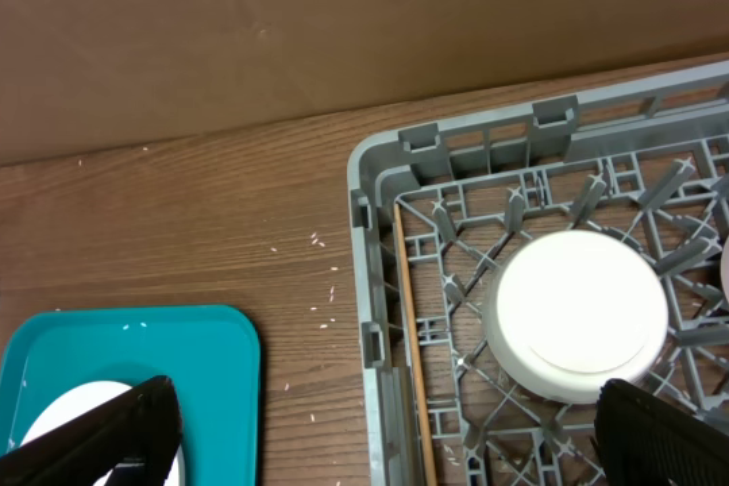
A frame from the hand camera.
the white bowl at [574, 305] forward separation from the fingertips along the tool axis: 0.154 meters
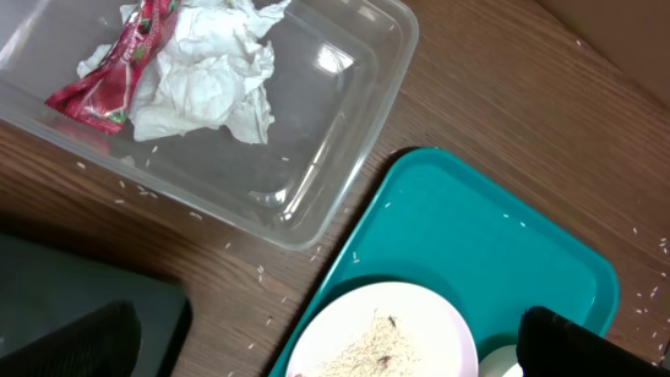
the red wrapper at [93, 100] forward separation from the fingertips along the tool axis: 0.217 meters
